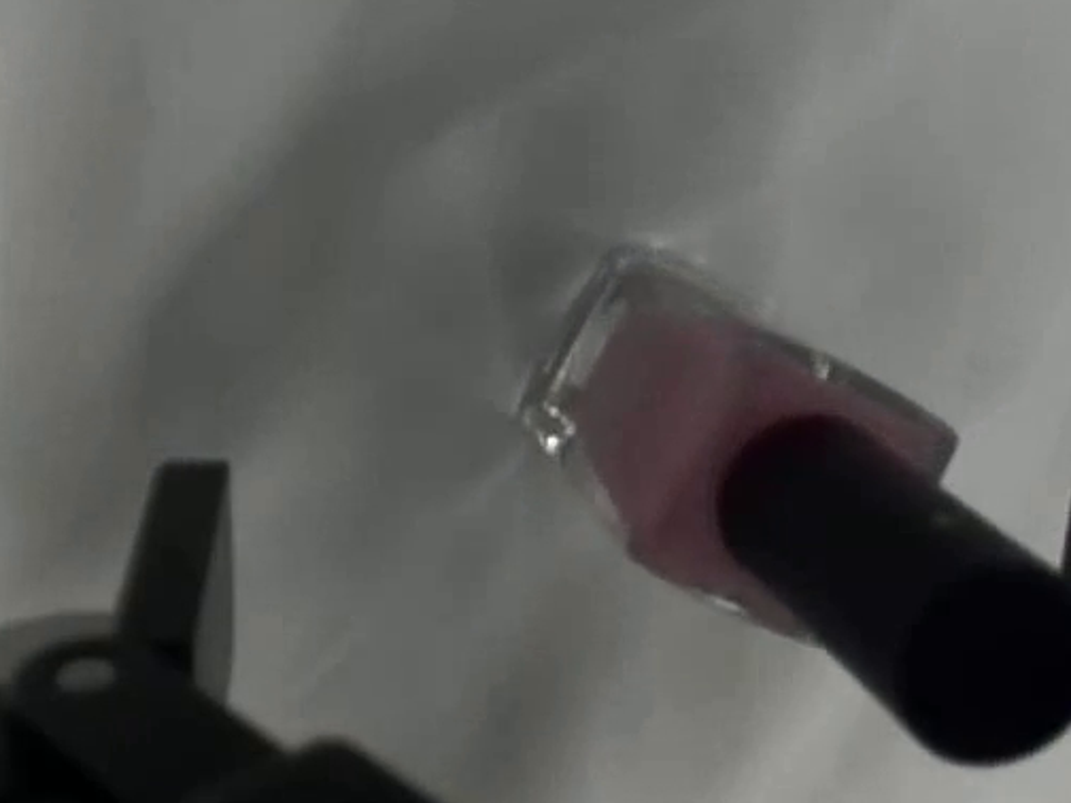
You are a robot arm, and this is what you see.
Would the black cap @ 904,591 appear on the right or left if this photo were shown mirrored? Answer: left
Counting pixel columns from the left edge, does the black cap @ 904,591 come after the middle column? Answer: yes
